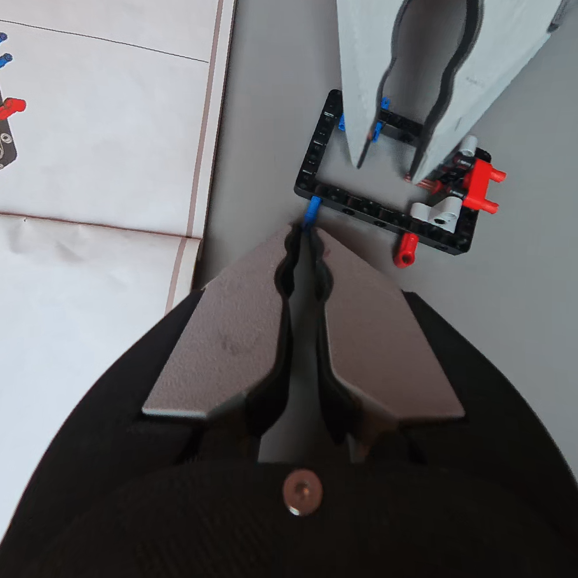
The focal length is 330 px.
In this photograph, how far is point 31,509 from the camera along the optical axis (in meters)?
0.057

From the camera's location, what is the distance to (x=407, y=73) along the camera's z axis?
0.168 metres

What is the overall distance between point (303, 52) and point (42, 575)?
0.654 feet

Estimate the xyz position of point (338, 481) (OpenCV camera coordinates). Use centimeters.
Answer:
(0.8, 2.9, 5.4)

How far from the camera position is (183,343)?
0.082m

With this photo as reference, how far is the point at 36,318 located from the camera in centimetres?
12.8

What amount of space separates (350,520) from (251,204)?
0.127 metres

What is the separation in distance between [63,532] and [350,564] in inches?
1.65

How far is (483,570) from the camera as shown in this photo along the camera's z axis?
45 millimetres

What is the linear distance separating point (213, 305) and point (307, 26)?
6.39 inches

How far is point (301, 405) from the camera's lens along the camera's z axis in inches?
5.72

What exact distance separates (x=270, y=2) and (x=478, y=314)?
0.193 m

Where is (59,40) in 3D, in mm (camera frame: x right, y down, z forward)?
(-100, -110, 141)

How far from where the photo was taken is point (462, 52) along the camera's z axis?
10.6 centimetres

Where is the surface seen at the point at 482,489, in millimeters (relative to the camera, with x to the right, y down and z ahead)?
(31, 31, 54)

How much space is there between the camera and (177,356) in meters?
0.079

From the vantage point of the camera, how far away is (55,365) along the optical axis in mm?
129
